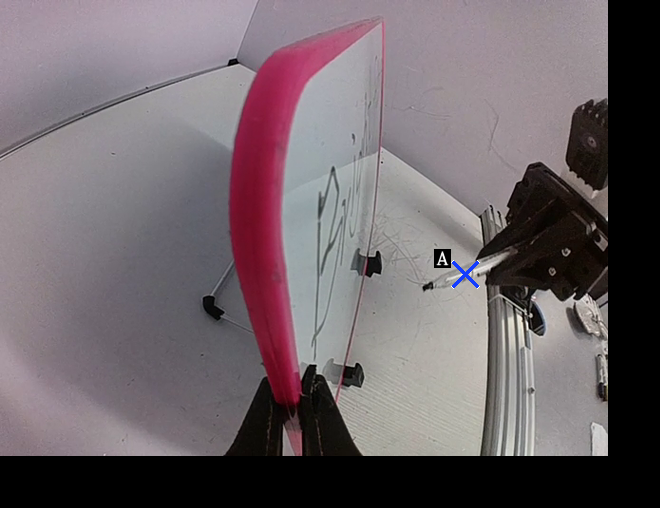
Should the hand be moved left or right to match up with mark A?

That's right.

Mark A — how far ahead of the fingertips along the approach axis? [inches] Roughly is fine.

Mark A: 3 in.

